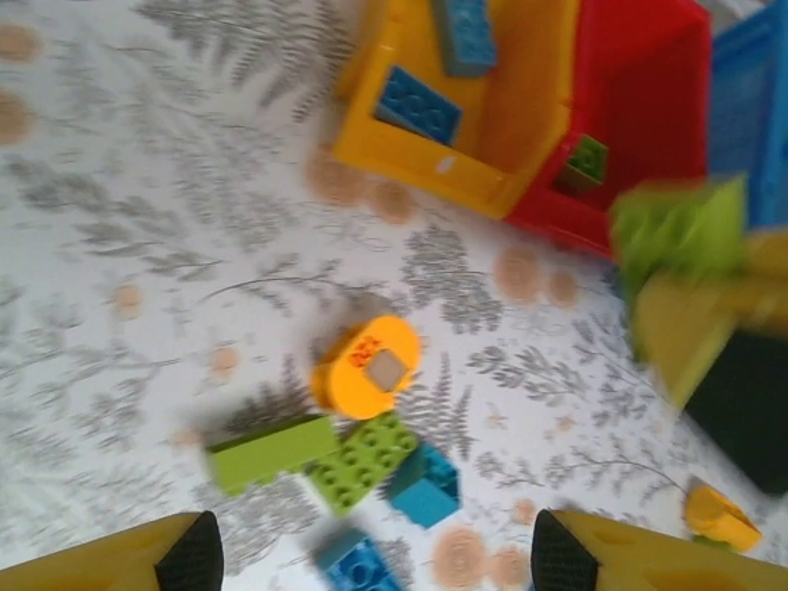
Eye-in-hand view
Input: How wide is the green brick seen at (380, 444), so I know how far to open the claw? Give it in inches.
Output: Roughly 1.2 in.
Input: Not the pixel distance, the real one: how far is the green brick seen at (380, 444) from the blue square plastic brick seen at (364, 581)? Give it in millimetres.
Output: Roughly 74 mm in a straight line.
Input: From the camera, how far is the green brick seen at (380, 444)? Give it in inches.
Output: I'd say 12.4 in.
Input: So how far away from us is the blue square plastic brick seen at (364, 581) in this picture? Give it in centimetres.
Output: It's roughly 29.4 cm from the lens.
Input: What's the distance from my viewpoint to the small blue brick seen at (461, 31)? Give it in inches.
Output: Roughly 14.1 in from the viewpoint.
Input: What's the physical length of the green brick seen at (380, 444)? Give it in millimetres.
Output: About 61 mm, I think.
